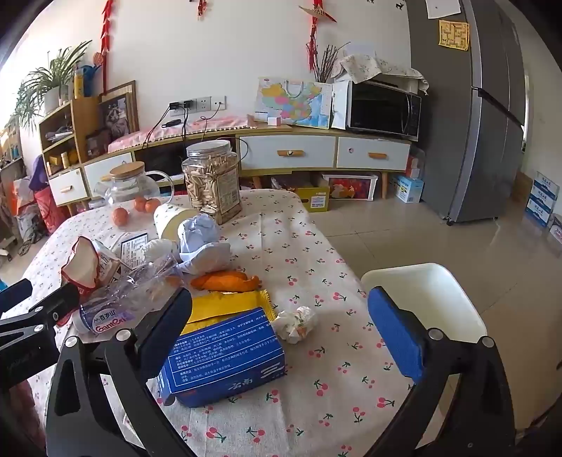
**Depth reading at the white bin at (432, 302) (centimeters)?**
38 cm

**How far off is the blue box at (224, 358) from whoever took this picture (centimeters)?**
16 cm

**For the small crumpled wrapper at (297, 323) and the surface at (288, 129), whose distance to the camera is larger?**
The surface at (288, 129)

**Which one's further back, the surface at (338, 85) or the surface at (404, 155)?**
The surface at (404, 155)

